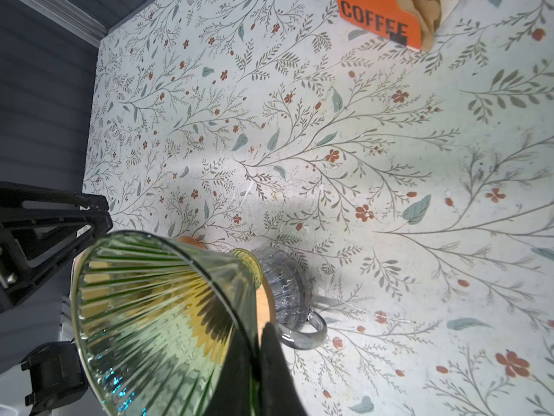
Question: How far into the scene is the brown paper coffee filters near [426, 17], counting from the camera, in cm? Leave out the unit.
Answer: 23

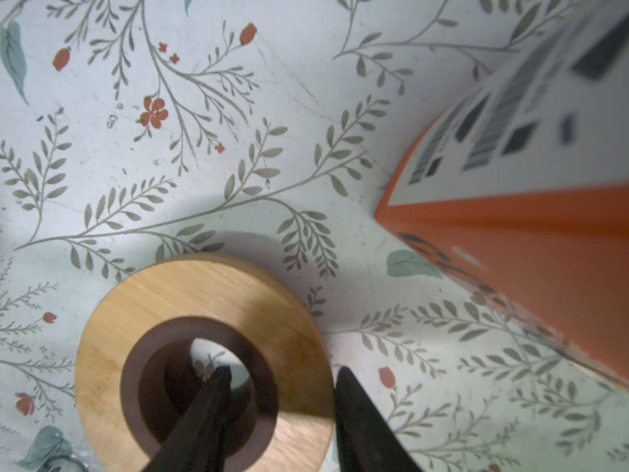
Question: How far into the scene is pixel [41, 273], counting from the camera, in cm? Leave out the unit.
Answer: 11

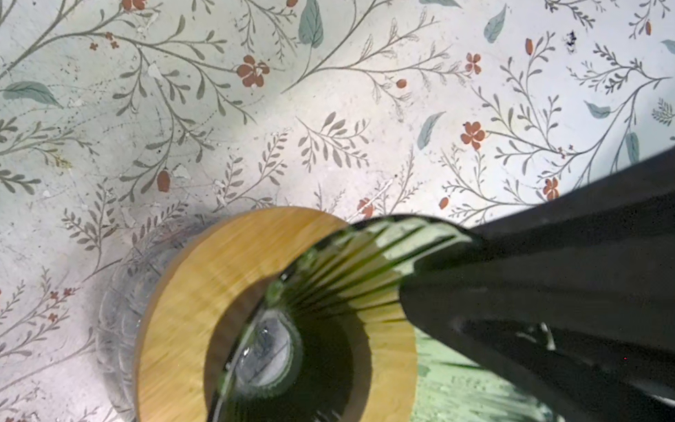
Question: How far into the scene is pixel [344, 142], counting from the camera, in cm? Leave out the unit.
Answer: 30

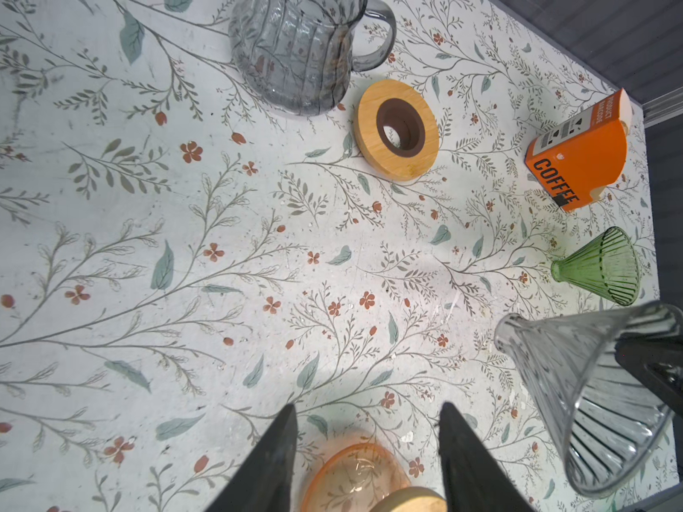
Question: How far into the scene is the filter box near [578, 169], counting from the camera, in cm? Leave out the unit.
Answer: 37

